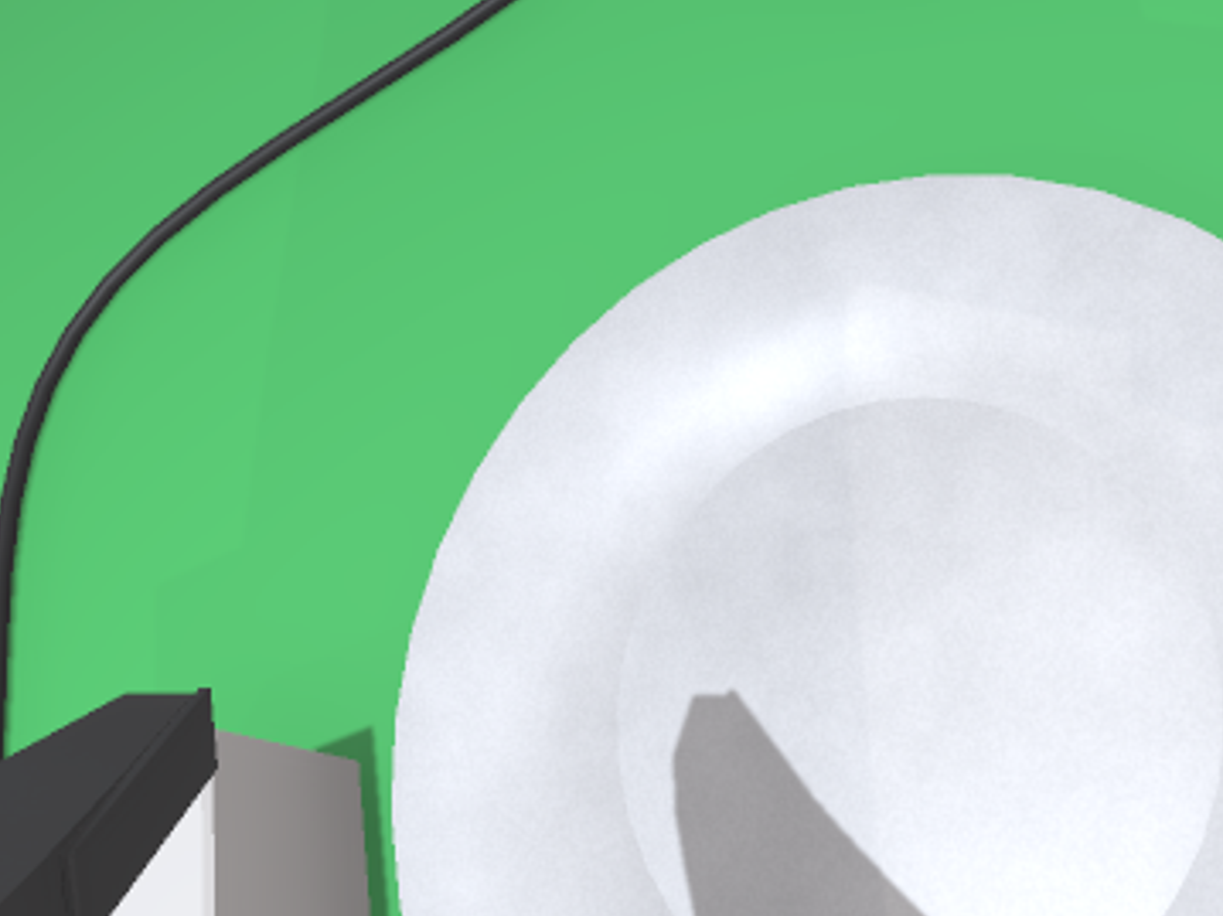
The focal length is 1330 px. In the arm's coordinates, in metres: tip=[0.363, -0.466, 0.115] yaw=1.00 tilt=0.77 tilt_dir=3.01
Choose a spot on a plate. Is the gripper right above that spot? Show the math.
Plate: pixel (941, 679)
Spot straight below the gripper: (959, 811)
Gap right in the image ≈ 0.000 m
Gap up in the image ≈ 0.019 m
Image right, in the arm's axes = (cos(yaw), sin(yaw)) = (cos(1.00), sin(1.00)) = (0.540, 0.841)
Image up, in the arm's axes = (-sin(yaw), cos(yaw)) = (-0.841, 0.540)
Move = gap right × image right + gap up × image up = 0.000 × (0.540, 0.841) + 0.019 × (-0.841, 0.540) = (-0.016, 0.010) m
Target = tip + move = (0.363, -0.466) + (-0.016, 0.010) = (0.347, -0.456) m
Length of the move = √((-0.016)² + 0.010²) = 0.019 m
Lined up (within 0.02 m)? 0.019 < 0.02, so yes
